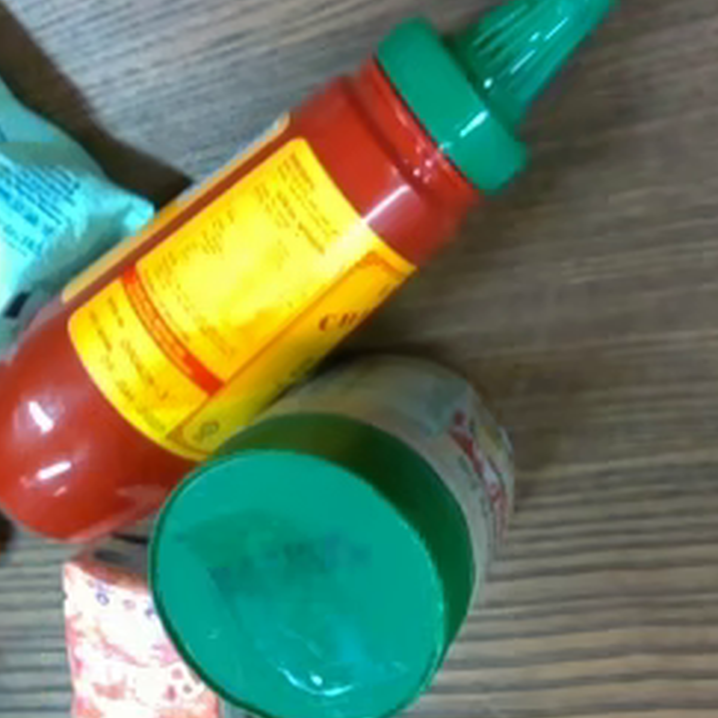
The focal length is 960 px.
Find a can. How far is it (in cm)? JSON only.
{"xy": [332, 527], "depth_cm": 18.6}
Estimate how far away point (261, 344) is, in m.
0.22
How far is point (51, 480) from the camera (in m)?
0.24
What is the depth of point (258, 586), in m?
0.20
